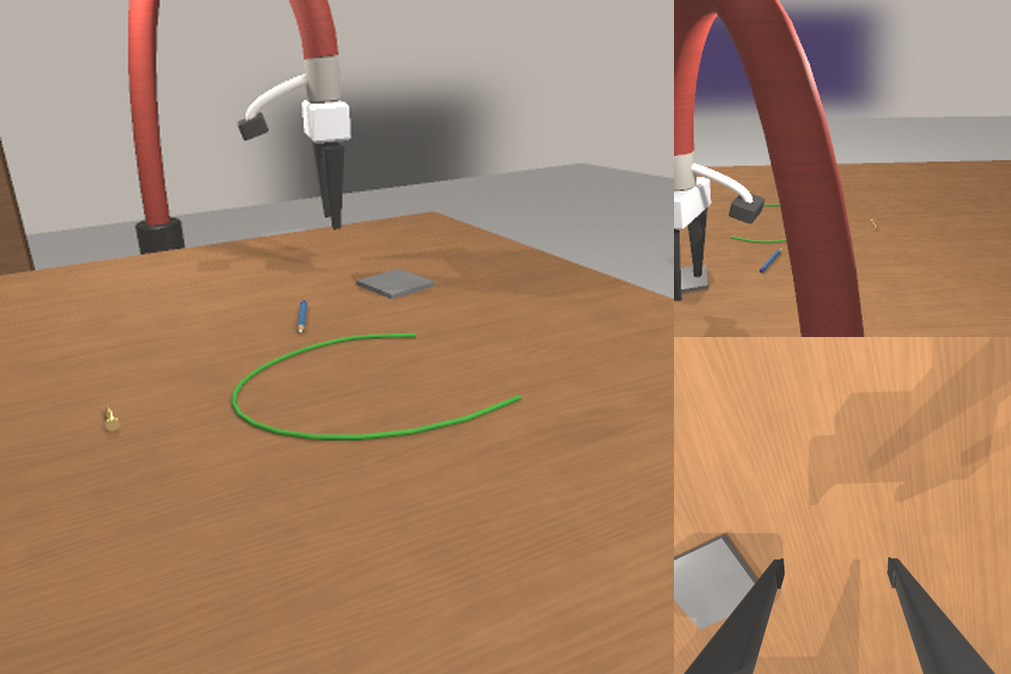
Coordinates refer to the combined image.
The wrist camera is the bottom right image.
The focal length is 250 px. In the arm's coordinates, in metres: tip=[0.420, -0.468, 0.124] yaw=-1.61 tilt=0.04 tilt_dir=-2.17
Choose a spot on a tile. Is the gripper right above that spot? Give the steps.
Tile: pixel (706, 580)
Where the gripper would land: (832, 516)
Gap right in the image ≈ -0.121 m
Gap up in the image ≈ -0.061 m
Image right, in the arm's axes = (cos(yaw), sin(yaw)) = (cos(-1.61), sin(-1.61)) = (-0.039, -0.999)
Image up, in the arm's axes = (-sin(yaw), cos(yaw)) = (0.999, -0.039)
Move = gap right * image right + gap up * image up = -0.121 * (-0.039, -0.999) + (-0.061) * (0.999, -0.039) = (-0.056, 0.123) m
Goal = tip + move = (0.420, -0.468) + (-0.056, 0.123) = (0.364, -0.345) m
Length of the move = sqrt((-0.056)^2 + 0.123^2) = 0.135 m
Lined up (within 0.02 m)? 0.135 >= 0.02, so no
